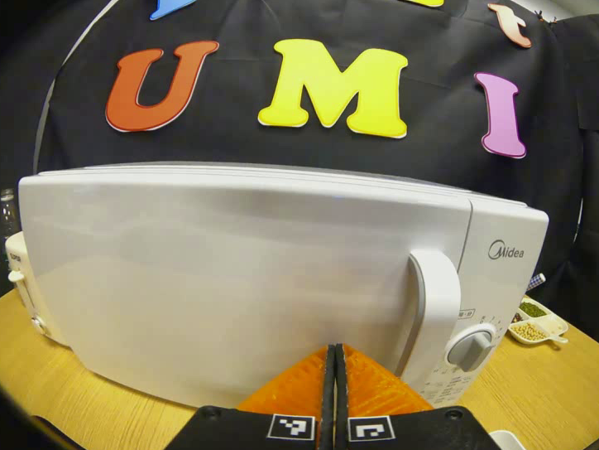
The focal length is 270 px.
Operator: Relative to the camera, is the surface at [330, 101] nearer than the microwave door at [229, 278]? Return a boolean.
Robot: False
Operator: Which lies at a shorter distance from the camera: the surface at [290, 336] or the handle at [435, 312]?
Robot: The handle at [435, 312].
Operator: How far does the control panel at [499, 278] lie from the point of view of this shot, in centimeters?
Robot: 11.6 cm.
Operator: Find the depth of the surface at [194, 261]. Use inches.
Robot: 4.8 in.
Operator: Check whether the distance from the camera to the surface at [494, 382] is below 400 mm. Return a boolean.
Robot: True
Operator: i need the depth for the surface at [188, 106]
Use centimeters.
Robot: 53.0 cm.
